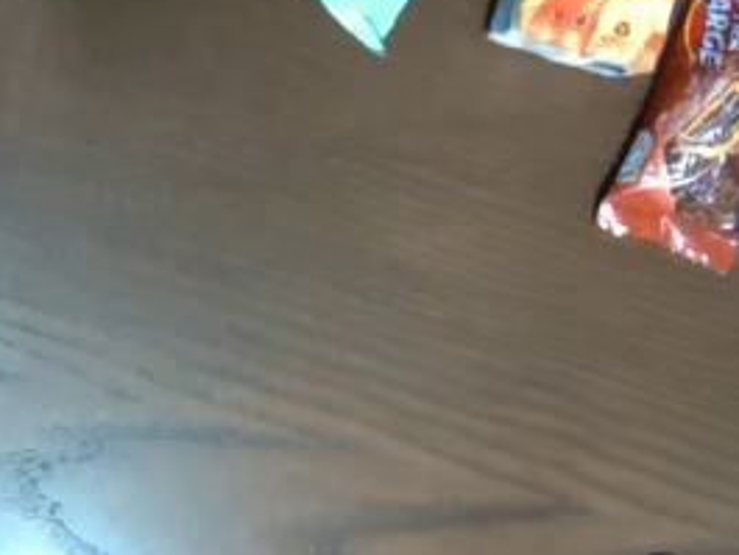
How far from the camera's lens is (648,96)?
34.7cm

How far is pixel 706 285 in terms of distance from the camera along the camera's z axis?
14.53 inches

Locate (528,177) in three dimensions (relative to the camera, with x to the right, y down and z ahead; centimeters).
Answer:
(5.4, -3.6, 33.9)

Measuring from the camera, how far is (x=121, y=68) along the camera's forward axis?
0.288 meters

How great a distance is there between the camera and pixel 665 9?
1.026 ft

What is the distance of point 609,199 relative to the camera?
1.121 feet

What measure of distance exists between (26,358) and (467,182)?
0.165m

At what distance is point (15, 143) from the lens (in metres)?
0.280

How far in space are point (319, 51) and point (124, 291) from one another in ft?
0.342

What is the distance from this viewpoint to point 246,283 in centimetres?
31.3

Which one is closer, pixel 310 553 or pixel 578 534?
pixel 310 553

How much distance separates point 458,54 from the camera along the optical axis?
1.061 ft

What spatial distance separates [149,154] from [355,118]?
0.072 m

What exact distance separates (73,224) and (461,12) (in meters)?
0.150

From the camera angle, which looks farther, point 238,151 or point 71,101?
point 238,151

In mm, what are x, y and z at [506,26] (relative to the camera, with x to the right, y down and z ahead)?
(42, -80, 305)

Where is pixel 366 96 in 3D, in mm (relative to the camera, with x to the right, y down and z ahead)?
(-2, -62, 316)

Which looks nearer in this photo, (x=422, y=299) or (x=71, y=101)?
(x=71, y=101)

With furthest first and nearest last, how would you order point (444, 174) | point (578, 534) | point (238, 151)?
1. point (578, 534)
2. point (444, 174)
3. point (238, 151)

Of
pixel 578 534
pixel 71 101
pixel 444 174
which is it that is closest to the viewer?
pixel 71 101

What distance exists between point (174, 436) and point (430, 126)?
0.460ft

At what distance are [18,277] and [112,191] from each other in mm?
43

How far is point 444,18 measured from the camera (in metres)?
0.320
